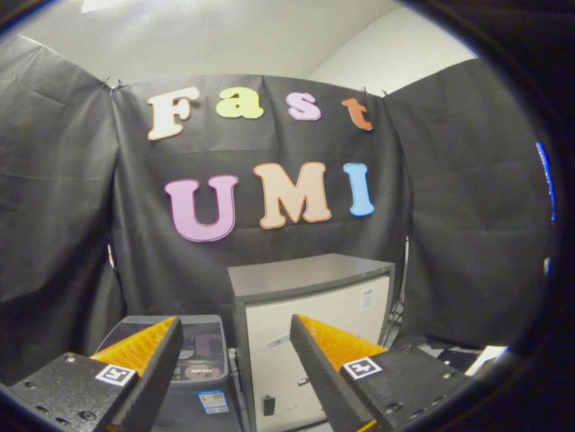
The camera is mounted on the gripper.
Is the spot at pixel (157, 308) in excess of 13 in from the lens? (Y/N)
Y

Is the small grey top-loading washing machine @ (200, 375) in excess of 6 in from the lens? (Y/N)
Y

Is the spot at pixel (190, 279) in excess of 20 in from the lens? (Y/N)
Y

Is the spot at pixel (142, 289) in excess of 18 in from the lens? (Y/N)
Y

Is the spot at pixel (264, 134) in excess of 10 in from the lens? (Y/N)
Y

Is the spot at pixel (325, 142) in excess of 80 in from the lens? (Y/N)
N

